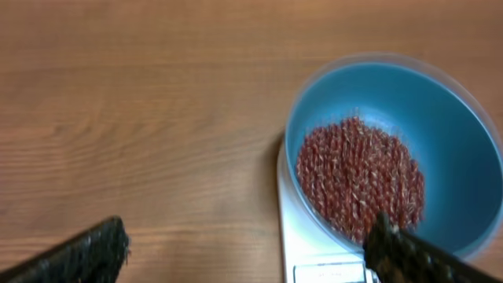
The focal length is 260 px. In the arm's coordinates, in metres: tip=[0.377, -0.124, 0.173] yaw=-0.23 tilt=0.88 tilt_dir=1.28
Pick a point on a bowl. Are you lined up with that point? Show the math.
Bowl: at (404, 97)
Spot straight below the gripper: (239, 248)
Offset right in the picture ≈ 0.152 m
Offset up in the picture ≈ 0.131 m
Picture right, in the arm's axes = (cos(yaw), sin(yaw)) = (cos(-0.23), sin(-0.23)) = (0.974, -0.228)
Picture up, in the arm's axes = (-sin(yaw), cos(yaw)) = (0.228, 0.974)
Move = offset right × picture right + offset up × picture up = 0.152 × (0.974, -0.228) + 0.131 × (0.228, 0.974) = (0.178, 0.093) m
Target = tip + move = (0.377, -0.124) + (0.178, 0.093) = (0.555, -0.031) m
Length of the move = √(0.178² + 0.093²) = 0.201 m
Lined up (within 0.02 m)? 0.201 ≥ 0.02, so no
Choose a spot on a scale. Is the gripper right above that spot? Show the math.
Scale: at (318, 260)
Spot straight below the gripper: (239, 248)
Offset right in the picture ≈ 0.074 m
Offset up in the picture ≈ -0.010 m
Picture right, in the arm's axes = (cos(yaw), sin(yaw)) = (cos(-0.23), sin(-0.23)) = (0.974, -0.228)
Picture up, in the arm's axes = (-sin(yaw), cos(yaw)) = (0.228, 0.974)
Move = offset right × picture right + offset up × picture up = 0.074 × (0.974, -0.228) + (-0.010) × (0.228, 0.974) = (0.070, -0.027) m
Target = tip + move = (0.377, -0.124) + (0.070, -0.027) = (0.447, -0.151) m
Length of the move = √(0.070² + (-0.027)²) = 0.075 m
Lined up (within 0.02 m)? 0.075 ≥ 0.02, so no
